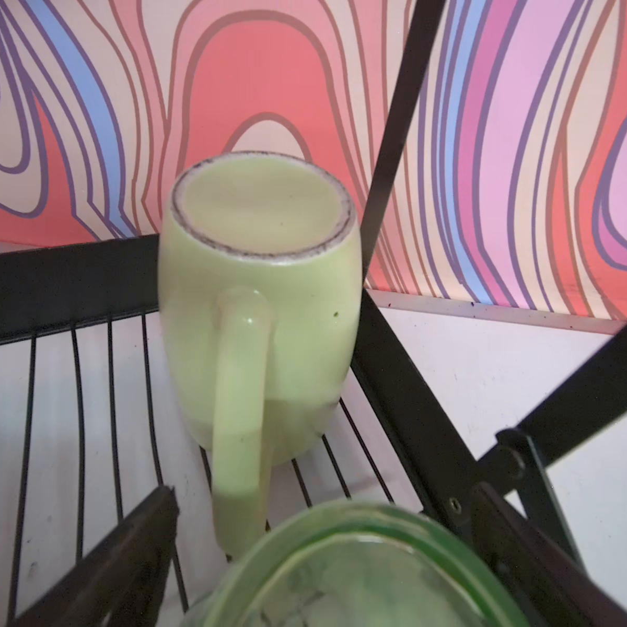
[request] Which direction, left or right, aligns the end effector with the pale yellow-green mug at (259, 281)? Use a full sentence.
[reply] Measured against the claw, the pale yellow-green mug at (259, 281) lies left.
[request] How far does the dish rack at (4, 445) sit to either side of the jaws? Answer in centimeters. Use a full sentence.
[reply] The lateral move that lines the hand up with the dish rack at (4, 445) is 14.1 centimeters to the left.
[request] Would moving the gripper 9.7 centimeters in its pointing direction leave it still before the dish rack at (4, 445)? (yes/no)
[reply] No
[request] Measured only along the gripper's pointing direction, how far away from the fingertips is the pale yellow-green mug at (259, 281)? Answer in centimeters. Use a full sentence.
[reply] The axial distance from the jaws to the pale yellow-green mug at (259, 281) is 2.5 centimeters.
